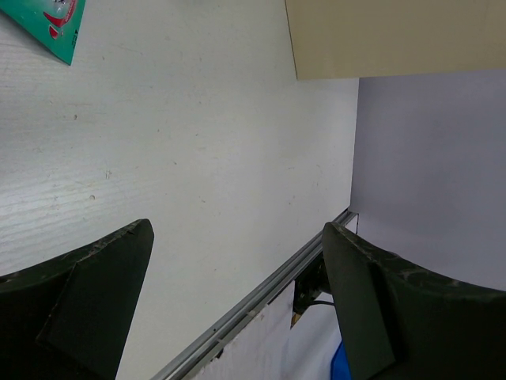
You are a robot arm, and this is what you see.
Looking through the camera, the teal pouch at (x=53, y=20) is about 0.168 meters away.
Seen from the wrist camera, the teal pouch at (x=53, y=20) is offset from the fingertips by 0.101 meters to the left.
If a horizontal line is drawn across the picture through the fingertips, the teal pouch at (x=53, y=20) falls above it.
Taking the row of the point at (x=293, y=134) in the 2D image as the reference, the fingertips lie below it.
